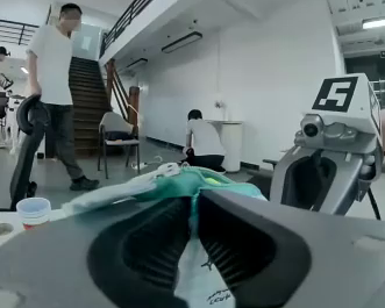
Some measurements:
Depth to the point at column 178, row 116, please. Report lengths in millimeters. Roughly 3953 mm.
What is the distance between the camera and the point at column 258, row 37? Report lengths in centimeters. Roughly 228 cm.
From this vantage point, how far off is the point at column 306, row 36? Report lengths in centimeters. Roughly 177 cm.
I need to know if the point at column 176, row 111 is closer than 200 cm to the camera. No.
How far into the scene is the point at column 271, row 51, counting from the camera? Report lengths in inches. Roughly 86 in.
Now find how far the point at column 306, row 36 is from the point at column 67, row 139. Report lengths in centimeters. Roughly 316 cm.
